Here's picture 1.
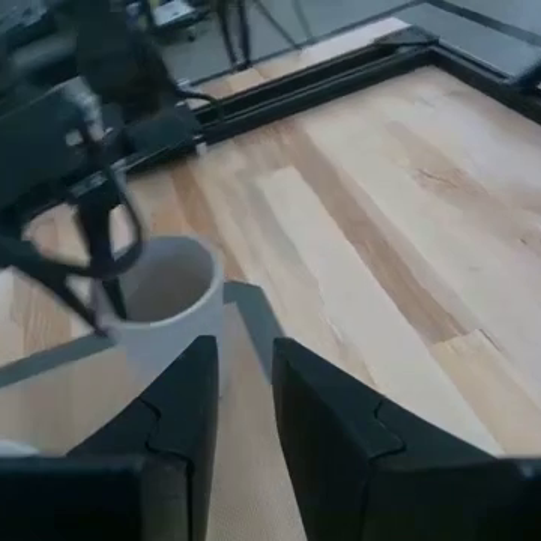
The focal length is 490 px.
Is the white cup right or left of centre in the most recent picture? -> left
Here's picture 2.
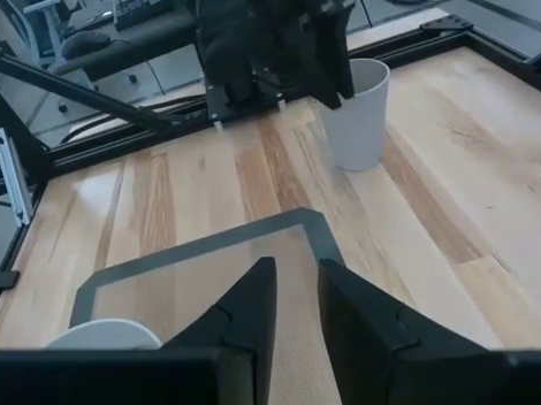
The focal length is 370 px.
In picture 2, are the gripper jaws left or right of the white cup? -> left
